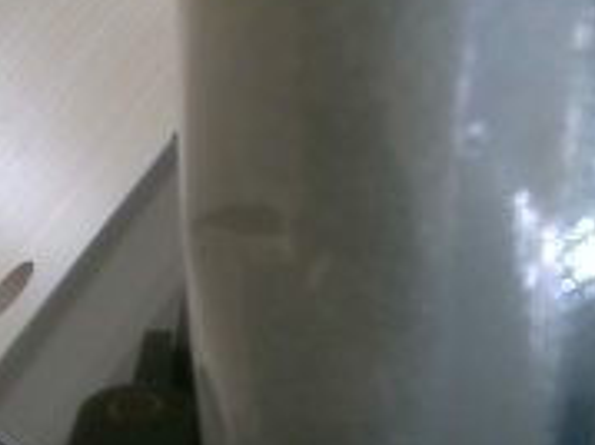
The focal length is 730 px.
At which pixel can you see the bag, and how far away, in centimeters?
[393, 260], 5.8 centimeters

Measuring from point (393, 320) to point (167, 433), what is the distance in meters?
0.03

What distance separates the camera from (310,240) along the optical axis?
59mm

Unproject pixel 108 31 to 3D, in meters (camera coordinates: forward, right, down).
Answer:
(0.418, -0.111, -0.111)

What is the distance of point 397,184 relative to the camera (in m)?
0.06

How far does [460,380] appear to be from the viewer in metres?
0.06

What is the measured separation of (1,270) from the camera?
0.46 meters

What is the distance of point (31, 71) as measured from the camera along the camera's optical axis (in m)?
0.36

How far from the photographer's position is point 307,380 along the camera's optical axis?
0.06 meters

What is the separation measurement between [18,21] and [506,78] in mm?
310

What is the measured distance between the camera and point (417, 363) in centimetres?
5.9

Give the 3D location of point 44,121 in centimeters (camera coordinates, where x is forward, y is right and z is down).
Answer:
(40.1, -14.3, -5.7)

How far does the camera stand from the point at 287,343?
0.200ft
